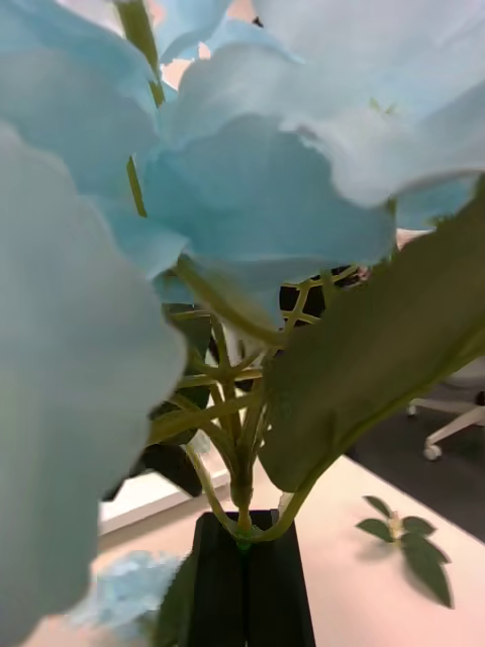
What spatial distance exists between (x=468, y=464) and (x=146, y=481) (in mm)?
1666

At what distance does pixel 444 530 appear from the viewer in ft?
1.736

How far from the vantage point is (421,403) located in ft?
7.070

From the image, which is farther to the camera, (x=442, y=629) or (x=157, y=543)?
(x=157, y=543)

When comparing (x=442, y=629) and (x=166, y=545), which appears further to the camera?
(x=166, y=545)

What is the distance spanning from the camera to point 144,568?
0.508 meters

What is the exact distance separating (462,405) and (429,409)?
0.242m

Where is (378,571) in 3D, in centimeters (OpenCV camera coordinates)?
(17.2, 30.1, 47.9)

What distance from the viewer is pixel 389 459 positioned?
1855mm

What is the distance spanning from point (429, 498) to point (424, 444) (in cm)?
39.5

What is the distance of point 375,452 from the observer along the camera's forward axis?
191.4 cm

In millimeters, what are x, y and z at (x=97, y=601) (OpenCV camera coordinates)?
(-167, 329, 468)

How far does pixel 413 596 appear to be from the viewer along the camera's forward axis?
0.444 metres

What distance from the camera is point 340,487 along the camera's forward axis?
24.82 inches

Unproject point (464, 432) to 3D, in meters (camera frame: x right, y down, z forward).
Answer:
(1.159, 0.548, 2.011)

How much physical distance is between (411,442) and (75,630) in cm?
187.7

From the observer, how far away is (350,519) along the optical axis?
0.565 metres

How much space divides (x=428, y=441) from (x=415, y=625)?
1614mm

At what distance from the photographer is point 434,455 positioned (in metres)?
1.811

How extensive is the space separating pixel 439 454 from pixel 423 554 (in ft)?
5.035
